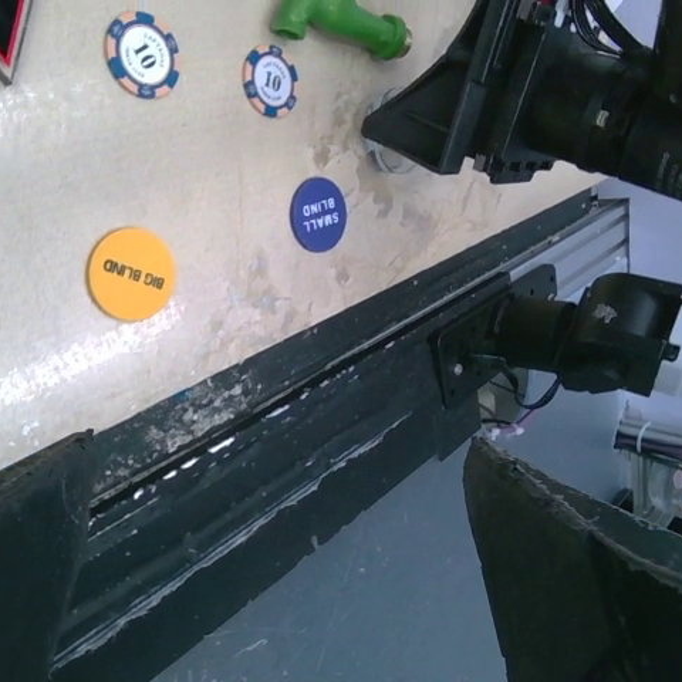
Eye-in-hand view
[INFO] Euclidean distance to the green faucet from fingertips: 12.8 inches
